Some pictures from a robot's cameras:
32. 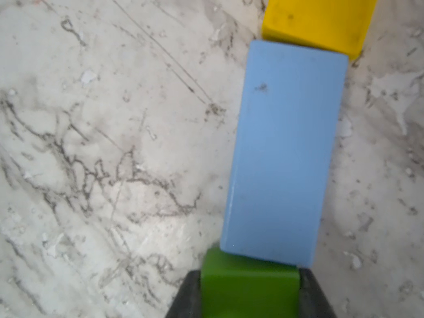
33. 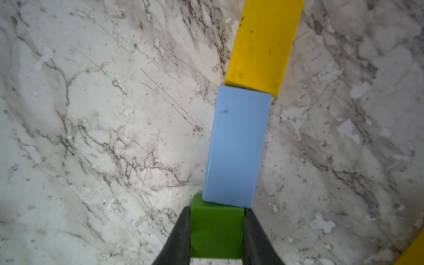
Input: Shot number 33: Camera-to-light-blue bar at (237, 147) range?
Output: 8.2 cm
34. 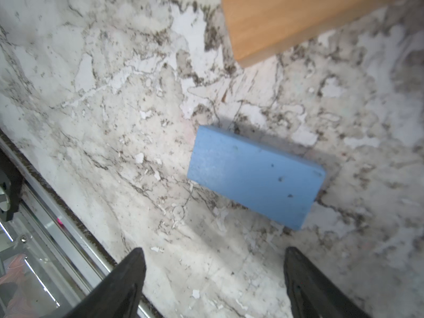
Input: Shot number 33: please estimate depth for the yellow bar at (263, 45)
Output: 7.8 cm
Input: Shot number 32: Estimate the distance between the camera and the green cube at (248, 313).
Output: 8.6 cm
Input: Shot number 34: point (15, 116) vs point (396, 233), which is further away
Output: Point (15, 116)
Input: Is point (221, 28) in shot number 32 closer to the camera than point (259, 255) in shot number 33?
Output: Nope
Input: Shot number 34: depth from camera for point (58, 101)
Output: 15.5 cm
